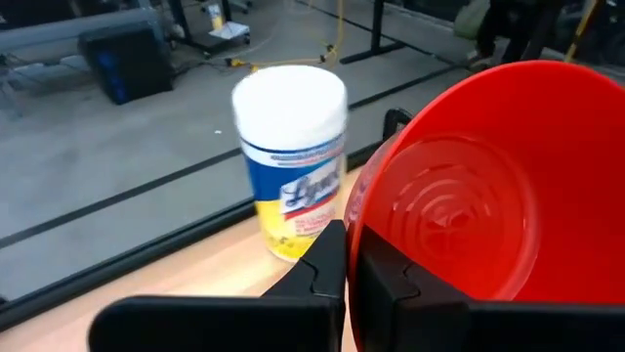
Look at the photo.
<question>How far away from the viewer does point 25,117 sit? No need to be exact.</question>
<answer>around 239 cm</answer>
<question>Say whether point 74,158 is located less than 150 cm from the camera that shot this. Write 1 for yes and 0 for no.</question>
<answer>0</answer>
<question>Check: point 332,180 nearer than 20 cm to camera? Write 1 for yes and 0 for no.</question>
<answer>0</answer>
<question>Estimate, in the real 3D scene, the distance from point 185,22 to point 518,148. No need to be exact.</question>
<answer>around 353 cm</answer>
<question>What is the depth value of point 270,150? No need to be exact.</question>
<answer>around 28 cm</answer>
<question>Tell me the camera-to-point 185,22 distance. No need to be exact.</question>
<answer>around 303 cm</answer>
